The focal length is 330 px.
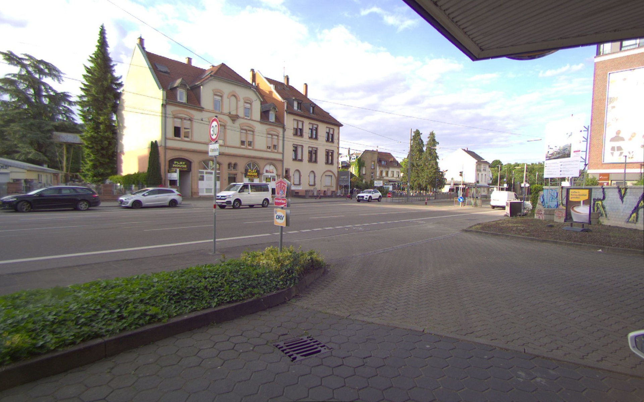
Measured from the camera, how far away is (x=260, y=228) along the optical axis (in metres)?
13.2

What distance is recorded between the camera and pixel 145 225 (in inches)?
510

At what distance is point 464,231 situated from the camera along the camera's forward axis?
13.3m

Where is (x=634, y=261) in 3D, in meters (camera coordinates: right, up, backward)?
(6.74, -1.22, -7.18)

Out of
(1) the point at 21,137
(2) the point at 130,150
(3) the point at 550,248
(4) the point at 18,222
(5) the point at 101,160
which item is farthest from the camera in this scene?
(1) the point at 21,137

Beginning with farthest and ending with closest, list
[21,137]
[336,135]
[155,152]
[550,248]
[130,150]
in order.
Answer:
[21,137] → [336,135] → [130,150] → [155,152] → [550,248]

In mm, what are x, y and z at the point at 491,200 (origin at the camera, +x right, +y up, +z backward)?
(17150, 312, -33877)

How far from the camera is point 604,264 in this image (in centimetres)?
699

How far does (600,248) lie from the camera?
882 centimetres

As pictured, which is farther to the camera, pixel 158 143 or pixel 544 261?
pixel 158 143

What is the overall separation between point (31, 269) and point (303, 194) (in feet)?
126

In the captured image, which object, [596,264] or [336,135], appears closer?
[596,264]

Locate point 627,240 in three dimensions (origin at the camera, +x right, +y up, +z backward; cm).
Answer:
(848, -99, -923)

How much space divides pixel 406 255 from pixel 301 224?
23.5 feet

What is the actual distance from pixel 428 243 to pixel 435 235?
200cm

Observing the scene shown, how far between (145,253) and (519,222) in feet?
45.7

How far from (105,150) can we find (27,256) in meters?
38.7

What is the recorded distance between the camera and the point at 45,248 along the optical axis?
8.49 meters

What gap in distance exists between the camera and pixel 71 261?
744 cm

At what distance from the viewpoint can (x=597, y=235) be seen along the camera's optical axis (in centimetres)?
995

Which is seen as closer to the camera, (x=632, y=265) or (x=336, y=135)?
(x=632, y=265)

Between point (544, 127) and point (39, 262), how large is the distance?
22955mm

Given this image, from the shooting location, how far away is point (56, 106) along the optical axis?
69.9 metres
